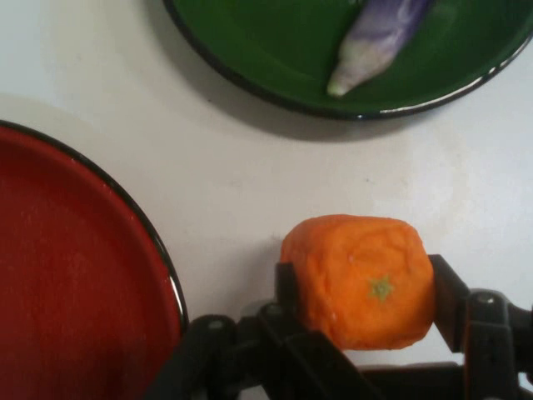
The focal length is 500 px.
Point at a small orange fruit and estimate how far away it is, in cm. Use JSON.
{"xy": [362, 280], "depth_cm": 16.0}
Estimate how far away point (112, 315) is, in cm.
26.0
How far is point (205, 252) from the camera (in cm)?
27.1
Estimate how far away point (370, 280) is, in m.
0.161
